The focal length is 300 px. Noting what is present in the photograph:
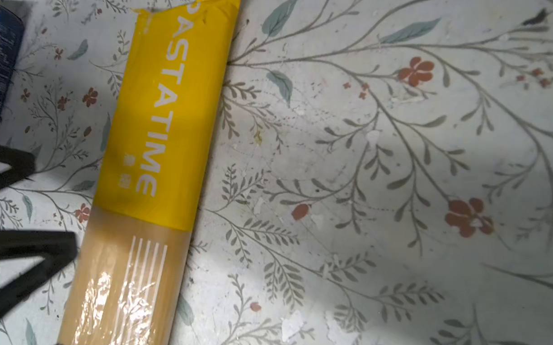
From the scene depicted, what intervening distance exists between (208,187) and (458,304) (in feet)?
0.487

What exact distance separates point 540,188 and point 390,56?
9.2cm

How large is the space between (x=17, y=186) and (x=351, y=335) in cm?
30.6

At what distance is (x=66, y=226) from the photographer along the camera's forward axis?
0.228 metres

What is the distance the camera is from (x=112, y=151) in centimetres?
19.7

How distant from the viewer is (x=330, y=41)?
20.2 cm

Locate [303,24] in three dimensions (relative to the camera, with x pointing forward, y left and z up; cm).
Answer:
(20.9, -1.4, 8.8)

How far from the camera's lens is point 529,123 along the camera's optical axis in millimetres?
170

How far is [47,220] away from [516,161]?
323mm

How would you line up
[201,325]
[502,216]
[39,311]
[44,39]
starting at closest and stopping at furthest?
[502,216]
[201,325]
[39,311]
[44,39]

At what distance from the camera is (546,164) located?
16.5 cm

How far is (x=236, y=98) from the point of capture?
0.211 meters

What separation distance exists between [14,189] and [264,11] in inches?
10.67

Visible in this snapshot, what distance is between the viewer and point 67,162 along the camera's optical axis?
0.785 feet

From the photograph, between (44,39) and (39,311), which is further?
(44,39)

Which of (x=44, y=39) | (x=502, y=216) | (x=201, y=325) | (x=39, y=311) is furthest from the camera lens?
(x=44, y=39)

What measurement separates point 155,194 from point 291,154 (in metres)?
0.089

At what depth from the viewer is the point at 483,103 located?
6.94 inches

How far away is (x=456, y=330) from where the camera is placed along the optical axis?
0.159 metres

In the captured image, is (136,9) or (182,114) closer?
(182,114)

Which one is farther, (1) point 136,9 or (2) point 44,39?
(2) point 44,39

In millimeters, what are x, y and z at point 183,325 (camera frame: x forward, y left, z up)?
(190, 63, -96)

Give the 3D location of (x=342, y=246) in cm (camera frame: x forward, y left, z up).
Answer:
(17.8, -3.5, -3.9)
